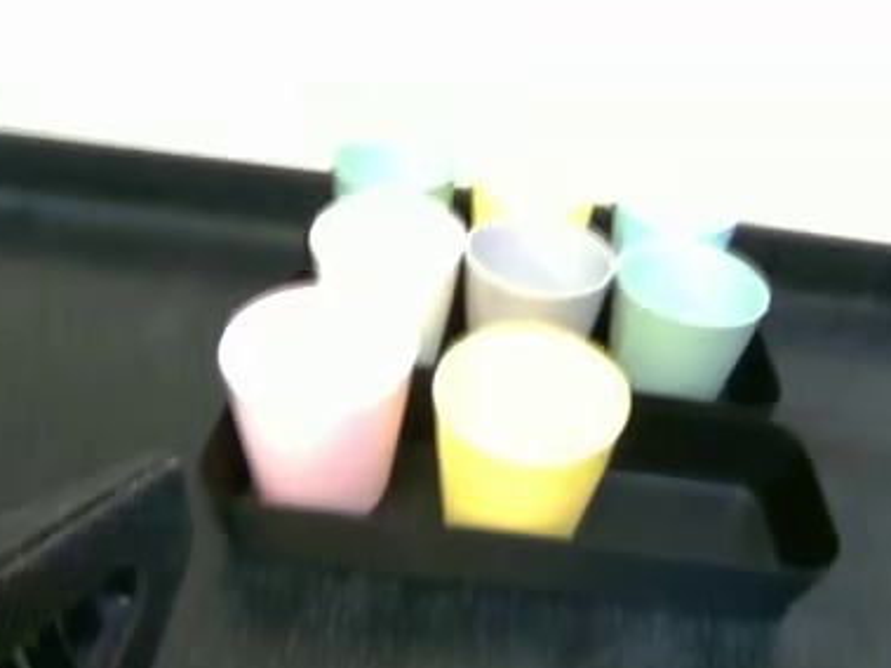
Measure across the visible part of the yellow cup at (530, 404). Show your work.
Real size ≈ 8.6 cm
Endpoints: (517, 532), (540, 322)
Size in pixels = √((540 − 517)² + (532 − 322)²) = 211 px
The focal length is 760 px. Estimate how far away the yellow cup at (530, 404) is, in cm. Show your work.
Depth = focal length × real size ÷ size in pixels = 760 × 8.6 ÷ 211 = 31.0 cm
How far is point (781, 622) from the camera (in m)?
0.32
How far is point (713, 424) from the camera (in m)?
0.36
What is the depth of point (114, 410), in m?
0.38
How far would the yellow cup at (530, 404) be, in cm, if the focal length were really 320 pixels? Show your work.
Depth = focal length × real size ÷ size in pixels = 320 × 8.6 ÷ 211 = 13.0 cm
